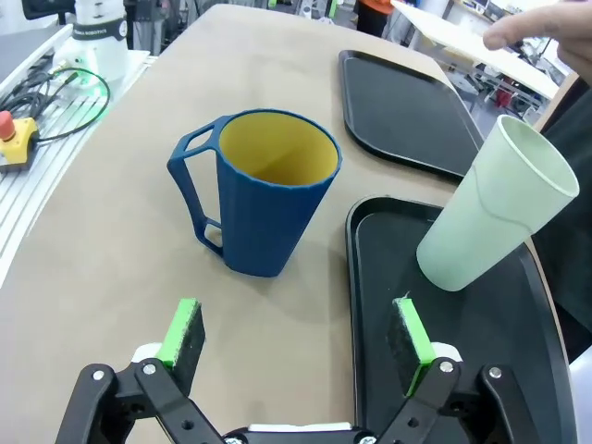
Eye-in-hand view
Query: Range to the point at (x=80, y=356)?
Result: 199 millimeters
Query: Range to the mug at (x=261, y=191)?
Result: 181 millimeters
Query: Range to the tray at (x=499, y=324)?
Result: 300 millimeters
Query: Range to the tumbler at (x=495, y=206)?
Result: 220 millimeters
Query: Range to the point at (x=207, y=363)?
Result: 224 millimeters
Query: Range to the point at (x=332, y=368)?
Result: 243 millimeters
